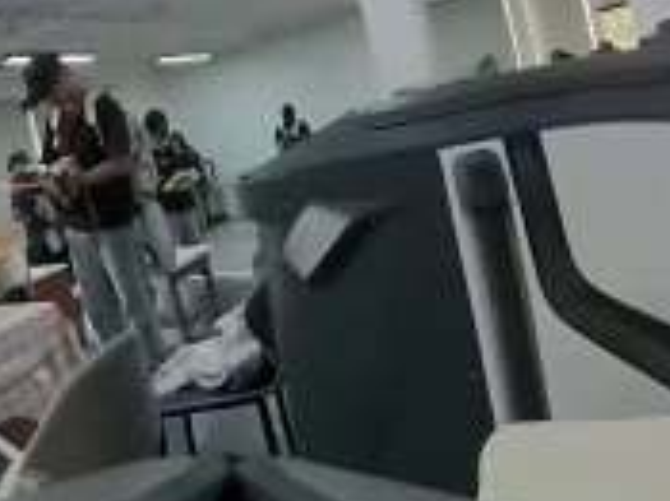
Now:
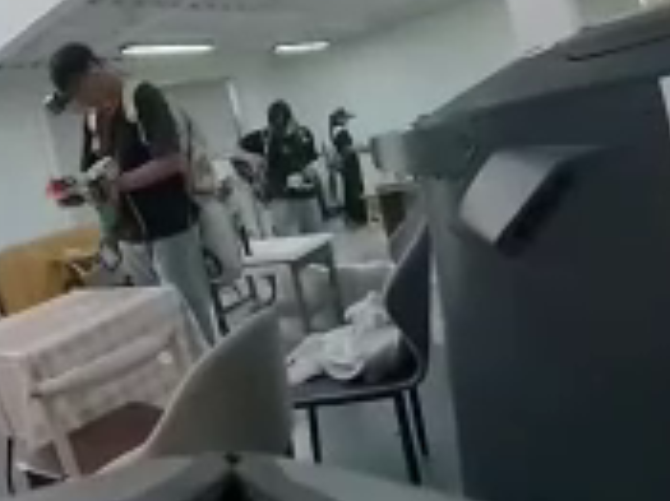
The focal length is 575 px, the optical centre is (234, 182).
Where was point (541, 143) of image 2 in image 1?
[346, 197]
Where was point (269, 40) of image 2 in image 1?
[152, 51]
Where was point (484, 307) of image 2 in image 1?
[301, 332]
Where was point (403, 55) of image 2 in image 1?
[275, 72]
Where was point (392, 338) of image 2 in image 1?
[253, 349]
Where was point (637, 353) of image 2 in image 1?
[428, 369]
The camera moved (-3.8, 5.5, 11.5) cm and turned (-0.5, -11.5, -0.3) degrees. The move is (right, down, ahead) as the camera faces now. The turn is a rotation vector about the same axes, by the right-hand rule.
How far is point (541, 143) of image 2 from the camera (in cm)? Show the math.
Same point in image 1: (346, 197)
Lens distortion: too large to triangulate
Depth ≈ 54.5 cm
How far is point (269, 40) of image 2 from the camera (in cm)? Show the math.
Same point in image 1: (152, 51)
Lens distortion: small
Corrected for the turn = (152, 51) rotated by (0.5, 11.5, 0.3) degrees = (269, 47)
Disparity in y = 47 − 40 = 7 px, too small to triangulate
Depth ≈ 536.3 cm
